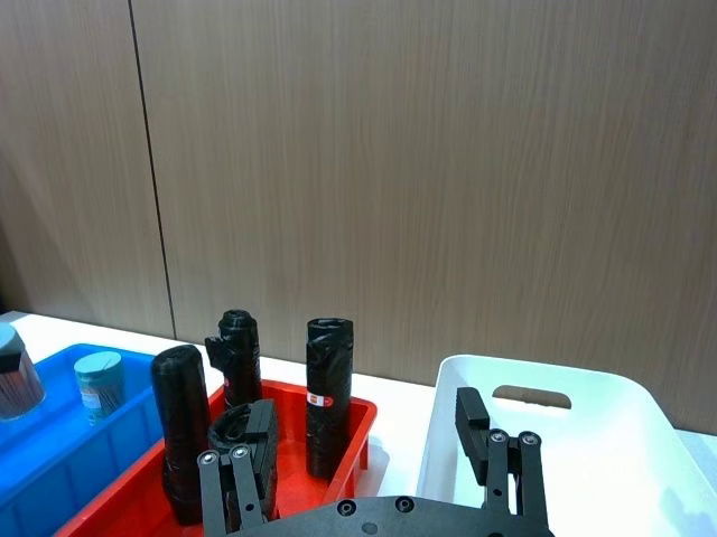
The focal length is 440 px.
Would you say the point at (436, 465) is behind the point at (182, 401), depth-wise, from the camera's view?
Yes
Does the point at (459, 501) appear deeper in the image than the point at (335, 172)?
No
For the log: distance between the point at (191, 283) and the point at (482, 43)?
Approx. 53.0 cm
